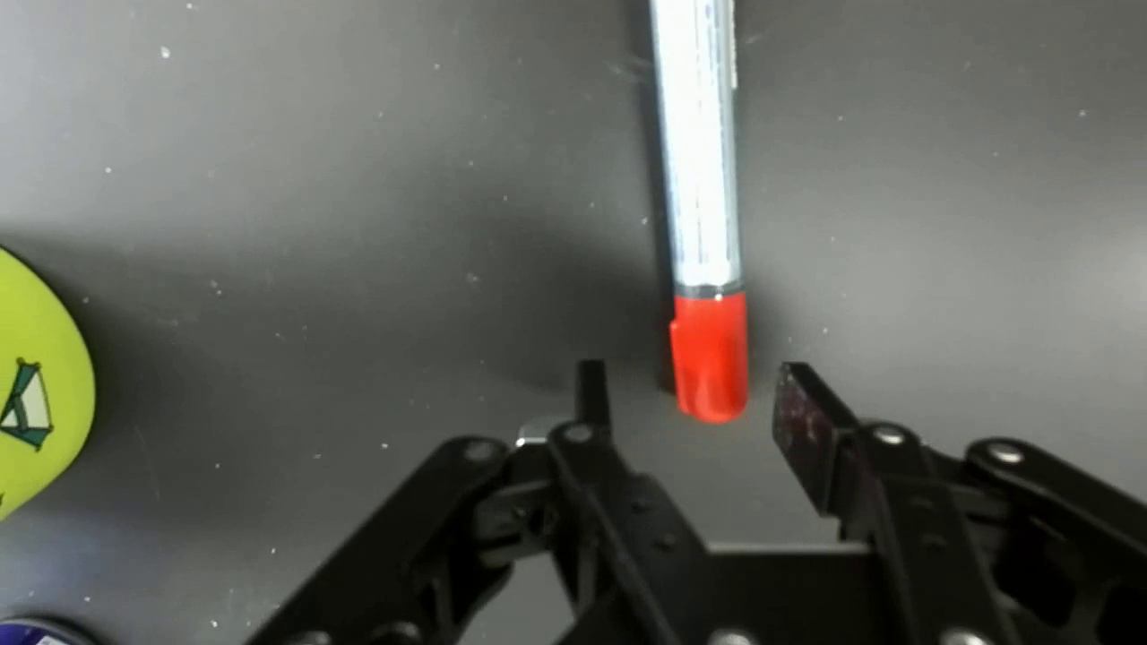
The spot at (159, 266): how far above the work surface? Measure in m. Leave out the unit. 0.000
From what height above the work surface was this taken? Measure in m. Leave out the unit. 0.174
